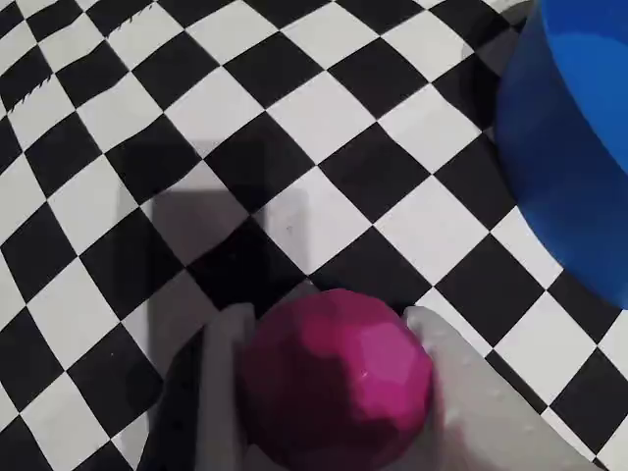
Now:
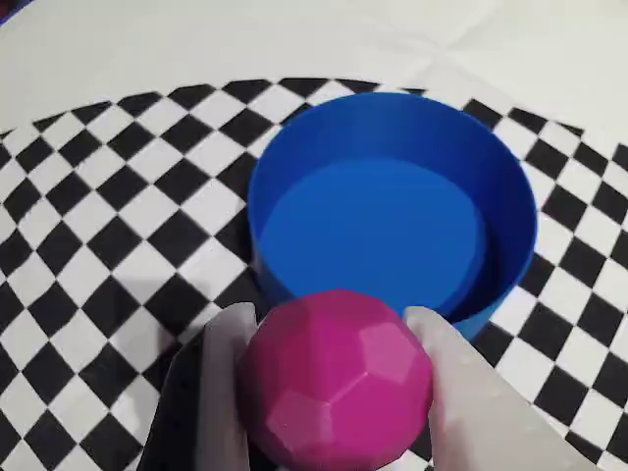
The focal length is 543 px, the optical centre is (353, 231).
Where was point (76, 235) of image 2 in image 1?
[205, 52]
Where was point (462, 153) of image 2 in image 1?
out of view
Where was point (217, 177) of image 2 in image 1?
[430, 9]
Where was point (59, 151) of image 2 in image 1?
out of view
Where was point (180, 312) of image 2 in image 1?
[378, 182]
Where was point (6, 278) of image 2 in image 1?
[76, 108]
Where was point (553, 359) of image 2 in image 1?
out of view
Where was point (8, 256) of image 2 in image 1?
[84, 78]
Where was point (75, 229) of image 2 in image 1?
[204, 44]
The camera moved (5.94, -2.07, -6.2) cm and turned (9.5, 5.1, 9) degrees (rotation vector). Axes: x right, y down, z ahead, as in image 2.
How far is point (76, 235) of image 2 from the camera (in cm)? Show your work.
In image 1: (205, 52)
Lens distortion: too large to triangulate
Depth by eye ≈ 20.4 cm
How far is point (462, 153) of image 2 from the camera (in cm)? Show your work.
In image 1: out of view, so can't triangulate
Depth by eye ≈ 21.7 cm
